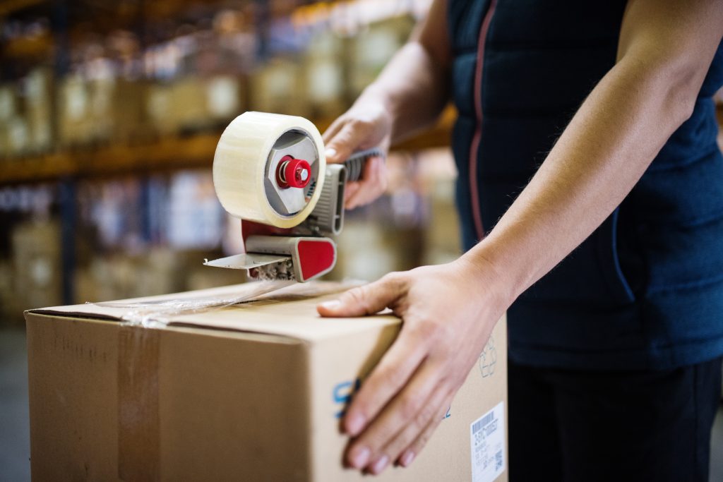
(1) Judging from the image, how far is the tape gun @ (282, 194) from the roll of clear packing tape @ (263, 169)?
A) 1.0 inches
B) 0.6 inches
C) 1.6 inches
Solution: C
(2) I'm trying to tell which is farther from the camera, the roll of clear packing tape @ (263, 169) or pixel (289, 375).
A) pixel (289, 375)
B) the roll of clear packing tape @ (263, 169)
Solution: B
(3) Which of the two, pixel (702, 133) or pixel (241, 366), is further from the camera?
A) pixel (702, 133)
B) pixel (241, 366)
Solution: A
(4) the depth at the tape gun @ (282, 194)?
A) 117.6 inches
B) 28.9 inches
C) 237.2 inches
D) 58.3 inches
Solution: B
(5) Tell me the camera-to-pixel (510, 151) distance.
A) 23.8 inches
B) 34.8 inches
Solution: B
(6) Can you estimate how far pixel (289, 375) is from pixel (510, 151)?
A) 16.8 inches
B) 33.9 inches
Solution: A
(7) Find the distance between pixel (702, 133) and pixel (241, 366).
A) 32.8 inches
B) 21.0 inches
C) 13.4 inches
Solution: B
